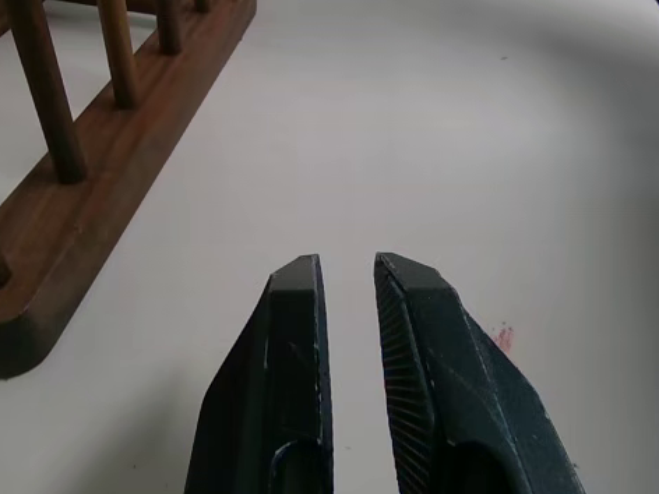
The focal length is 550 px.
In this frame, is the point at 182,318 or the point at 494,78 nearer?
the point at 182,318

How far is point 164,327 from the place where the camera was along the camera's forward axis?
0.140 m

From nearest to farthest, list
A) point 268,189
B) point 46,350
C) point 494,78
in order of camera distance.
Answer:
point 46,350
point 268,189
point 494,78

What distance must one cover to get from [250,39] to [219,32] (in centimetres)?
2.9

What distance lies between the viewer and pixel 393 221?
17.6 cm

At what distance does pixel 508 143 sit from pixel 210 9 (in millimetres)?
132

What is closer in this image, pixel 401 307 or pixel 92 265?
pixel 401 307

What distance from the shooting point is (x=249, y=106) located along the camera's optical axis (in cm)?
21.1

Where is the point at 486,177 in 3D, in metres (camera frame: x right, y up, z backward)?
(0.055, 0.024, -0.196)

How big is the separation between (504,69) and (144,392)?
0.209 metres

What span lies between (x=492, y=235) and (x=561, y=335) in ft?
0.126

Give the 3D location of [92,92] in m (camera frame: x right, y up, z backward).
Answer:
(-0.092, 0.060, -0.207)

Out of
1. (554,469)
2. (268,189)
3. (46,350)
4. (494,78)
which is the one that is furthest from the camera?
(494,78)

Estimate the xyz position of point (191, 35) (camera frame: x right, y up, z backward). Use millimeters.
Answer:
(-53, 82, -208)

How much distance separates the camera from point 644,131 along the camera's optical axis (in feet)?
0.755

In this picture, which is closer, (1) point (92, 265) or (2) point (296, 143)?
(1) point (92, 265)

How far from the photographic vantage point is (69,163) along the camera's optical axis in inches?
5.52

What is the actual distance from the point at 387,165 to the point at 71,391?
0.403 ft

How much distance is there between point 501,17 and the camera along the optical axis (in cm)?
28.9

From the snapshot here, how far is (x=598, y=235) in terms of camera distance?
0.184 metres

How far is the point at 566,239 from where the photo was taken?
18.0 cm

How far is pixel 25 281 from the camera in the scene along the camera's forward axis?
0.399 ft

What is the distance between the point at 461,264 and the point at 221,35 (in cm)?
13.6
